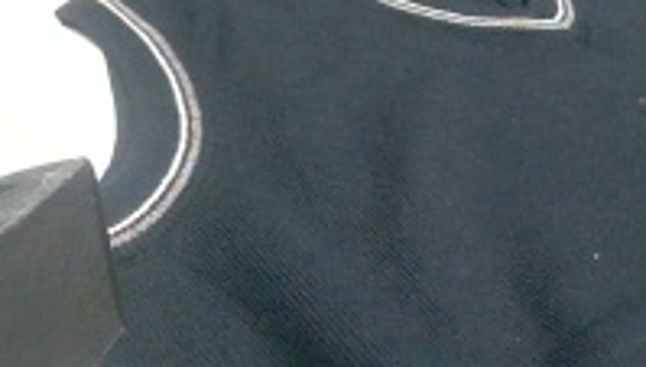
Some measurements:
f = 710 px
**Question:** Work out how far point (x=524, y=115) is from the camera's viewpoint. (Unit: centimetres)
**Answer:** About 25.3 centimetres.

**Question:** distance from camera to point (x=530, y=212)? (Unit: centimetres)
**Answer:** About 21.1 centimetres.

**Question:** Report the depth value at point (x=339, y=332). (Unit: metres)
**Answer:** About 0.168 metres.

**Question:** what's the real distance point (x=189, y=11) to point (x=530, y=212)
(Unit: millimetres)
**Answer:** About 205 millimetres.

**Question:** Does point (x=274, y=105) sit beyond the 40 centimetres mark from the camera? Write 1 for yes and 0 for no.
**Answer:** 0

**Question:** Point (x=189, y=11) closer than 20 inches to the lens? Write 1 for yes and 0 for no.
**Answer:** 1

